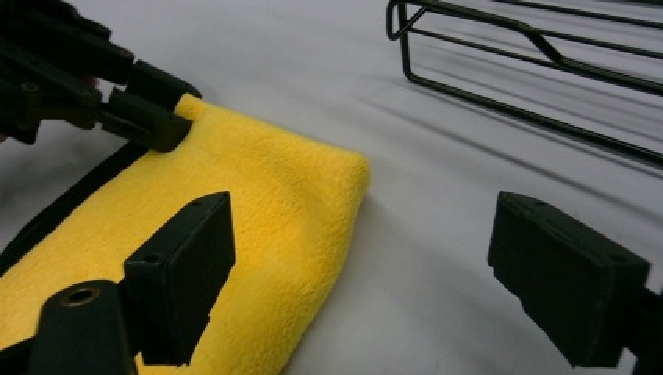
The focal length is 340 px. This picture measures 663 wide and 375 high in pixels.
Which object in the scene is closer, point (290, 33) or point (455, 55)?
point (455, 55)

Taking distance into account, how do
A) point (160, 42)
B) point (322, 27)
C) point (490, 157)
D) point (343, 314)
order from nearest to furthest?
point (343, 314) → point (490, 157) → point (322, 27) → point (160, 42)

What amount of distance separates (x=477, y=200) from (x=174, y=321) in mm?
126

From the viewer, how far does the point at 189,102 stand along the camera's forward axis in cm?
19.1

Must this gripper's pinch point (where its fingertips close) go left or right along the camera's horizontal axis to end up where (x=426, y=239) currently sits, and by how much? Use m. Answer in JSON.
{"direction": "right", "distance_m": 0.031}

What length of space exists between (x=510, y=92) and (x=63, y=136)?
294mm

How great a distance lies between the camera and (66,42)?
17.6 cm

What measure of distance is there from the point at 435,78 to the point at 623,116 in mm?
88

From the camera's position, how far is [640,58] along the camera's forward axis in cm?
16.8

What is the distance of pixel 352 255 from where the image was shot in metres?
0.146

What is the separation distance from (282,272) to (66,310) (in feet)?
0.263

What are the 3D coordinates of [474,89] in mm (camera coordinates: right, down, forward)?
(77, -53, 181)

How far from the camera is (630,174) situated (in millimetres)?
138

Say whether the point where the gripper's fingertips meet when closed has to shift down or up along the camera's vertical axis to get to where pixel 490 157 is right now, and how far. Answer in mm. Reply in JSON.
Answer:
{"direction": "up", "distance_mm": 23}

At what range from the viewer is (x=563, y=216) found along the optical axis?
0.078 metres

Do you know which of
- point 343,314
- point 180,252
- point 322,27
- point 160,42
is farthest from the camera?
point 160,42

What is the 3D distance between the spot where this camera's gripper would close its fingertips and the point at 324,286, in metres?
0.035

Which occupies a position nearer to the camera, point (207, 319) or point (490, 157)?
point (207, 319)

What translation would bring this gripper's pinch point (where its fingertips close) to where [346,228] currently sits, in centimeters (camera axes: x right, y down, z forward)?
(-0.3, 0.8, 2.2)

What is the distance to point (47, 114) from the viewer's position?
148mm

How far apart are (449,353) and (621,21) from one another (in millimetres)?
197

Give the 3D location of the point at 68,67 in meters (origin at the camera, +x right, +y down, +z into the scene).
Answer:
(-0.143, -0.066, 0.184)

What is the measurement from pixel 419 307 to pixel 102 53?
0.207 metres

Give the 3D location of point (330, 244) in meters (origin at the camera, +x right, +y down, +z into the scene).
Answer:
(0.000, 0.022, 0.130)

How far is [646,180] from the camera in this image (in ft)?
0.443

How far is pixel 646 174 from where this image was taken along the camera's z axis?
0.136m

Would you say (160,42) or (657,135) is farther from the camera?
(160,42)
